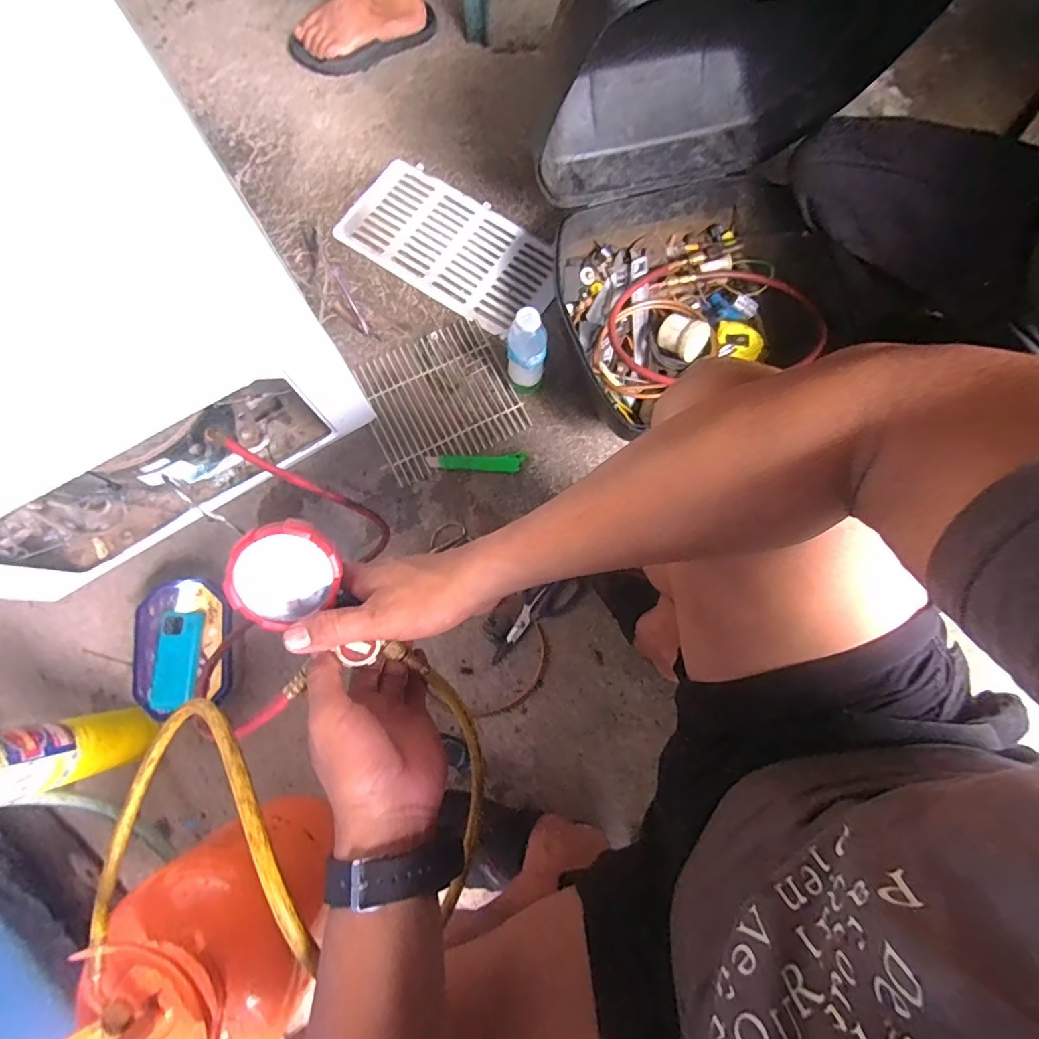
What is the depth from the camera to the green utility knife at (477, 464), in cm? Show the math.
Edge pixels: (429, 465), (526, 461)
True span parallel to the image plane ≈ 15.5 cm
Span in the image = √((526 − 429)² + (465 − 461)²) = 97 px
Focal length ≈ 510 px
Depth = focal length × true span ÷ span in the image = 510 × 15.5 ÷ 97 = 81.5 cm
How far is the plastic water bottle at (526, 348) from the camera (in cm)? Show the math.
Edge pixels: (526, 306), (526, 390)
True span parallel to the image plane ≈ 12.5 cm
Span in the image = 390 − 306 = 84 px
Depth = focal length × true span ÷ span in the image = 510 × 12.5 ÷ 84 = 75.9 cm
